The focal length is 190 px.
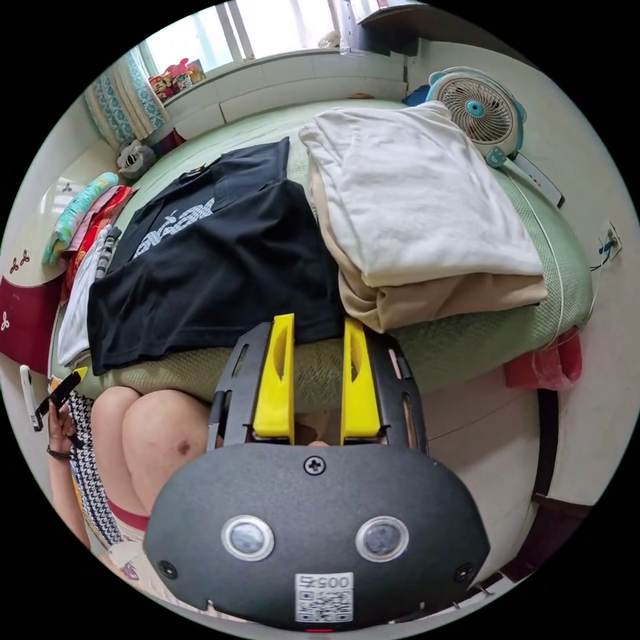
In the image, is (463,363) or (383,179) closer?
(383,179)

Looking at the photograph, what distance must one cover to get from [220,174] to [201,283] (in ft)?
1.03

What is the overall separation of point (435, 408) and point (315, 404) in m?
0.57

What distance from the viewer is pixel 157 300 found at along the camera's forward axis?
216 mm

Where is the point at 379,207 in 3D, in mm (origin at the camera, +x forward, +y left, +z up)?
(112, -40, 81)

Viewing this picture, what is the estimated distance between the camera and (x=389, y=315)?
0.11 meters

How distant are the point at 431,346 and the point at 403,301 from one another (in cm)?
9.7

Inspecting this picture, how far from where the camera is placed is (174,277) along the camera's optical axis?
0.21 metres

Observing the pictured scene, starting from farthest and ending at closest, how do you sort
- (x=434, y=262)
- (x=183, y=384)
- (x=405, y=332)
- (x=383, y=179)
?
(x=183, y=384) → (x=405, y=332) → (x=383, y=179) → (x=434, y=262)

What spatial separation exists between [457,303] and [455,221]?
6.1cm

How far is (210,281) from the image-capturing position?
202mm

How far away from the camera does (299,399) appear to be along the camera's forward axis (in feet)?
0.67

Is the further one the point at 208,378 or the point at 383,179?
the point at 208,378

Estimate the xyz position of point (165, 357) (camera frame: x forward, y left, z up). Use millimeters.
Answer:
(198, 213, -46)

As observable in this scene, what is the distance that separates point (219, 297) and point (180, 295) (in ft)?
0.27

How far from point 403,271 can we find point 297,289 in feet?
0.36

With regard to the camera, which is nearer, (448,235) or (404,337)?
(448,235)

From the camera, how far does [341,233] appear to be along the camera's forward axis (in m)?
0.13

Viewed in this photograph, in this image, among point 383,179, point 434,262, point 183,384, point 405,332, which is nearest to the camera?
point 434,262

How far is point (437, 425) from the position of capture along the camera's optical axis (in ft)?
1.74

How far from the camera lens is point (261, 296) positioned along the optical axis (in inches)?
7.43

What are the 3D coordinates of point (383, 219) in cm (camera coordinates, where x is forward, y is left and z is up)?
(10.8, -4.0, 6.9)

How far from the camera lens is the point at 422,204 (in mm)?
110
